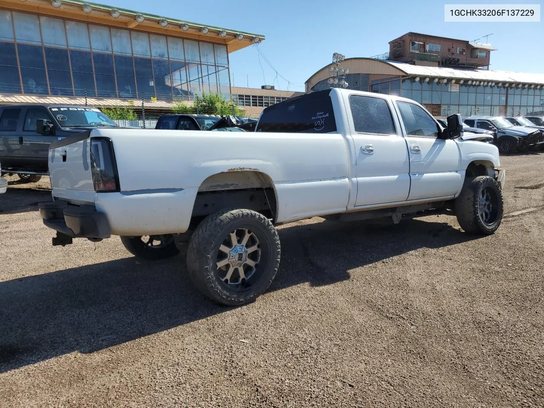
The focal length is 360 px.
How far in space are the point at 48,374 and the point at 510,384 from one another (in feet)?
9.22

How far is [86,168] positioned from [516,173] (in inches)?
486

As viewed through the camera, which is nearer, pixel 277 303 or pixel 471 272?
pixel 277 303

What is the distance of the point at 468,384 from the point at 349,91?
315cm

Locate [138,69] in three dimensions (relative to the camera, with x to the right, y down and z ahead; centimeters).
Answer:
(-881, -889, 2405)

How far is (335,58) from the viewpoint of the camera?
20969 millimetres

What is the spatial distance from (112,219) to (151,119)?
17.6 meters

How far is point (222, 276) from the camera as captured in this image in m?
3.29

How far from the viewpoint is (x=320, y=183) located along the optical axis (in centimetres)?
364

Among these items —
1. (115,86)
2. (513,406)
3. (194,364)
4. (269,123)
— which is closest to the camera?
(513,406)

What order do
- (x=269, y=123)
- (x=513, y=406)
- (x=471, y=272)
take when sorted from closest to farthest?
1. (x=513, y=406)
2. (x=471, y=272)
3. (x=269, y=123)

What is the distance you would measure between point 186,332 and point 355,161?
2382 millimetres

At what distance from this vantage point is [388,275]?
3834 millimetres

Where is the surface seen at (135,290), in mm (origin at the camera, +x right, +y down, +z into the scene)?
(-1334, 847, 3562)

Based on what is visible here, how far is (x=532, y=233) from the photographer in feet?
16.9

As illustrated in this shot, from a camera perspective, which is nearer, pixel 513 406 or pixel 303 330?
pixel 513 406

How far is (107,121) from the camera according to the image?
8859mm

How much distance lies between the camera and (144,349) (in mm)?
2543

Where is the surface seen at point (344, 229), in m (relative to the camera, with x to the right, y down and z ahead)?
(1.14, 0.40, 5.75)

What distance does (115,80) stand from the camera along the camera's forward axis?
23.0 meters

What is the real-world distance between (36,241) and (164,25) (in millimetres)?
21860

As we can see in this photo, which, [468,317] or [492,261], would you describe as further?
[492,261]

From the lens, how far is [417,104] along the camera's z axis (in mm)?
4918
